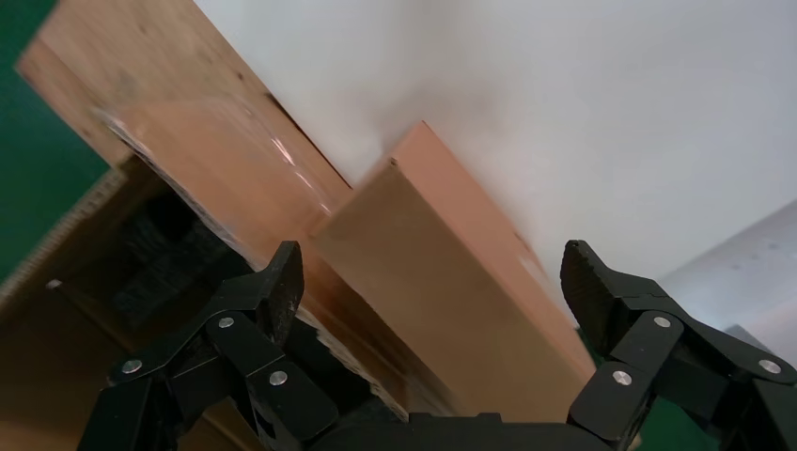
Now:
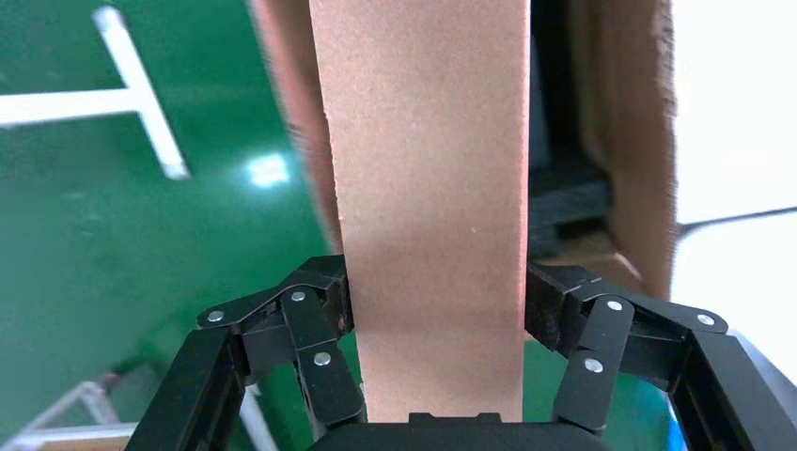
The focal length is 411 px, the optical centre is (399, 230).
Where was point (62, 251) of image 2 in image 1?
out of view
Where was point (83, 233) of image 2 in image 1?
out of view
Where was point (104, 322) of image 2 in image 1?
out of view
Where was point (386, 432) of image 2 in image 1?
on the gripper
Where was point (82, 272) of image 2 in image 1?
out of view
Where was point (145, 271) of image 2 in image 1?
out of view
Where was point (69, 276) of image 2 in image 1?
out of view
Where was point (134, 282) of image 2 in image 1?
out of view
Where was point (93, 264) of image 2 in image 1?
out of view
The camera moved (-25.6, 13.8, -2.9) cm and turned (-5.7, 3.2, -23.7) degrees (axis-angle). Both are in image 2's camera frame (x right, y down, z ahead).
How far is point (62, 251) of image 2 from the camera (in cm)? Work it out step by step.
In image 1: out of view, so can't triangulate
Depth by eye ≈ 131.5 cm
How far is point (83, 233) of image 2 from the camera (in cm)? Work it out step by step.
In image 1: out of view, so can't triangulate
Depth by eye ≈ 127.1 cm
